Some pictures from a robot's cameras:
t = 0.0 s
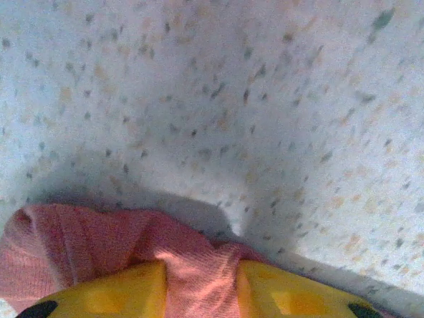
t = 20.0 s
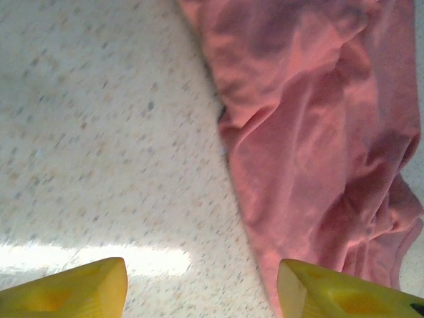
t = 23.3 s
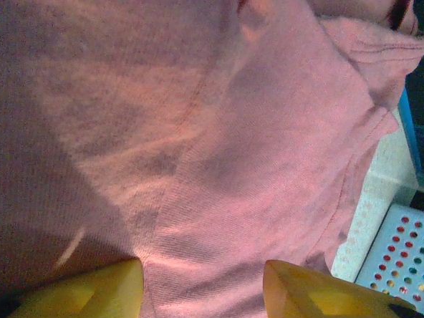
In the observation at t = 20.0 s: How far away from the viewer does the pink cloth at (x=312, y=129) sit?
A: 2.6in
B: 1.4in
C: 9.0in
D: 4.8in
C
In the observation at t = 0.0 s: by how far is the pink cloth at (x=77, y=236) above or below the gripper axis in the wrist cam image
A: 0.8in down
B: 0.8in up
B
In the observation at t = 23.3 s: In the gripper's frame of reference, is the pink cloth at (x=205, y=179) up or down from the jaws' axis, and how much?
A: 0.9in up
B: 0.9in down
A
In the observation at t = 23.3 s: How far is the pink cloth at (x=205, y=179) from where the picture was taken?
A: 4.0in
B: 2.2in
A
